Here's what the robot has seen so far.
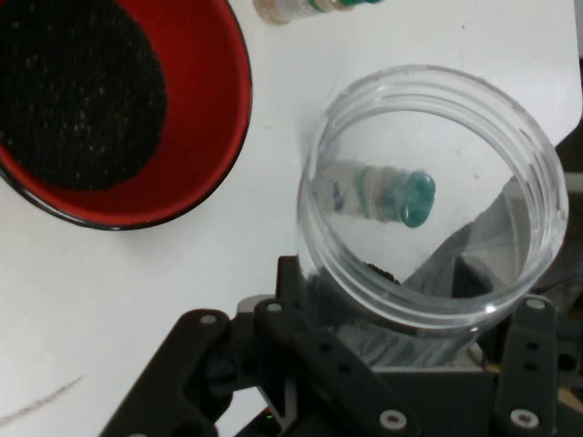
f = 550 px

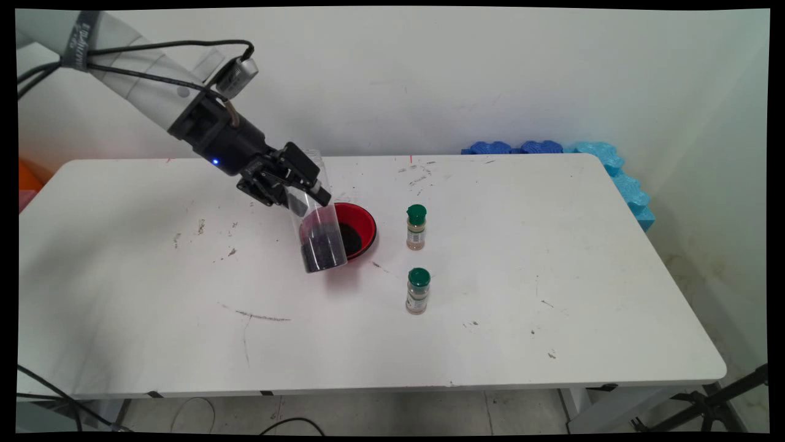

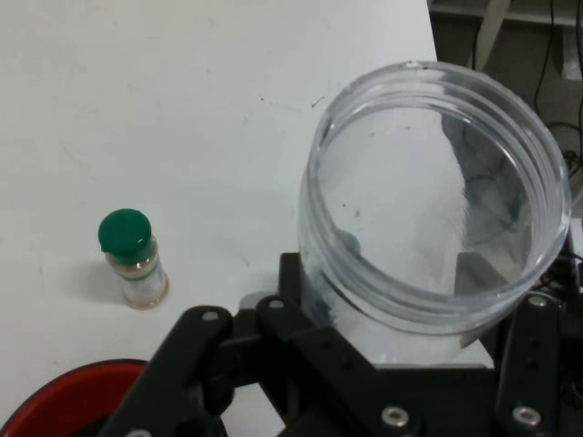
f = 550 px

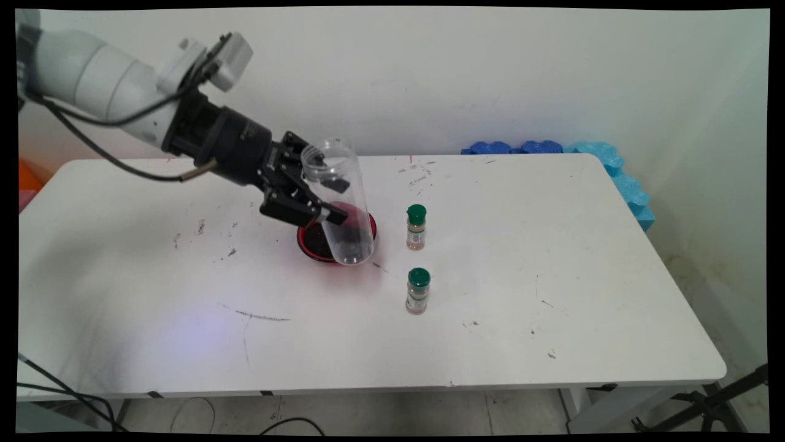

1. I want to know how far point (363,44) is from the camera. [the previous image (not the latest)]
663 mm.
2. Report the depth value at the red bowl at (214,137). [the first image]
337 mm.
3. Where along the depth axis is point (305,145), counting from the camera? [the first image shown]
450 mm.
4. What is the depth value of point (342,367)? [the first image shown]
110 mm.
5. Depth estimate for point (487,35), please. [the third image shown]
1206 mm.
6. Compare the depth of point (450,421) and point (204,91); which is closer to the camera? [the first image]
Point (450,421).
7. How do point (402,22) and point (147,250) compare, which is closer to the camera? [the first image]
Point (147,250).
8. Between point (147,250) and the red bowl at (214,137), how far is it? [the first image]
93 mm.
